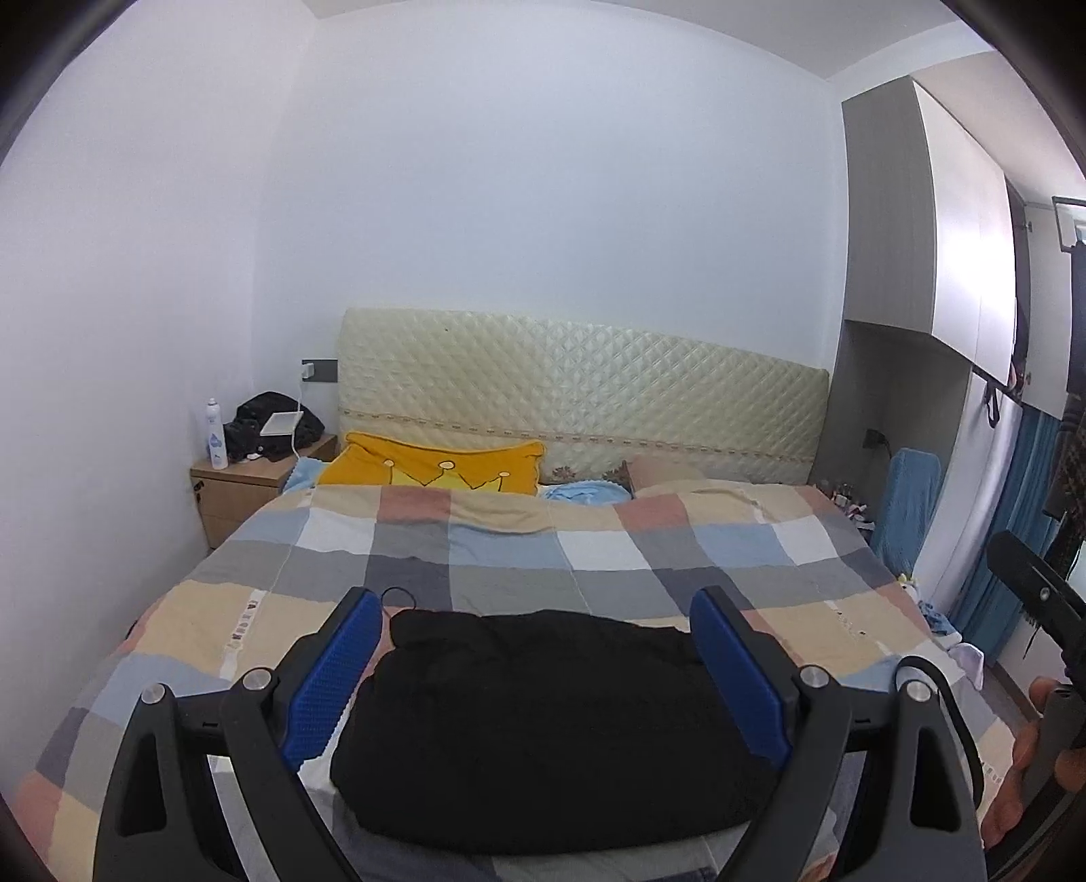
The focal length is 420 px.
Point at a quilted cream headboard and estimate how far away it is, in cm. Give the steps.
Pixel: (465, 380)
Endpoints: (572, 470), (588, 324)
Span in the image = √((588 − 572)² + (470 − 324)²) = 147 px
True span ≈ 48.2 cm
Distance from the camera = focal length × true span / span in the image = 420 × 48.2 / 147 = 137.7 cm
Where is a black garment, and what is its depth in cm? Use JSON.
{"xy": [541, 733], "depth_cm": 36.0}
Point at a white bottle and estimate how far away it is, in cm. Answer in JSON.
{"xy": [216, 439], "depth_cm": 102.9}
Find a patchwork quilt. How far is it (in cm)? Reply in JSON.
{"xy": [786, 555], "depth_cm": 98.9}
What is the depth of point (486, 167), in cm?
113.1
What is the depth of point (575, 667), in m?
0.443
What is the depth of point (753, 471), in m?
1.395
